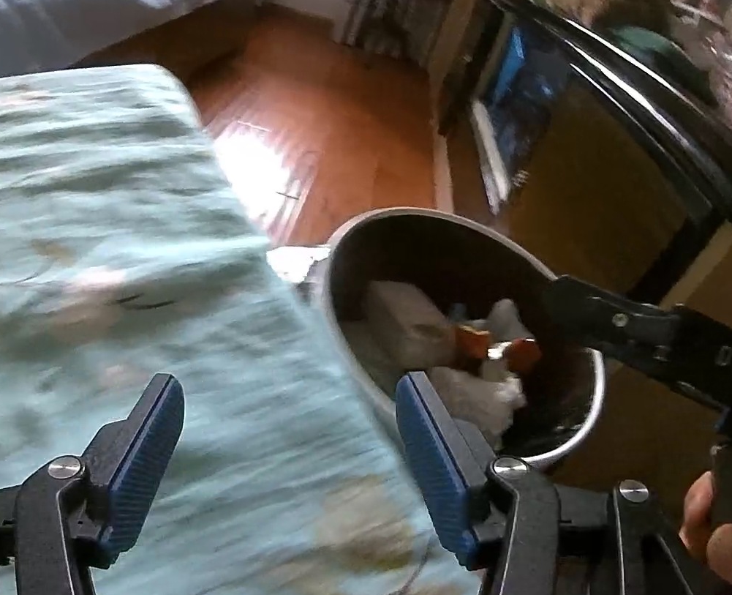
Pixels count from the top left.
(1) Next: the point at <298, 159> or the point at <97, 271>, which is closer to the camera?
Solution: The point at <97, 271> is closer to the camera.
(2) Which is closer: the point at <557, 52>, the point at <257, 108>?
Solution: Should be the point at <557, 52>.
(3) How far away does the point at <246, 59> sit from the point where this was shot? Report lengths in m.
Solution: 1.64 m, roughly.
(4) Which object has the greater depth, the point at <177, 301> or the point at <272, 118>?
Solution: The point at <272, 118>.
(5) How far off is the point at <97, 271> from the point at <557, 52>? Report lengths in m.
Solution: Around 0.80 m, point to point.
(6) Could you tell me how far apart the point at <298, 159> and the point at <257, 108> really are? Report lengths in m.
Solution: Somewhere around 0.31 m.
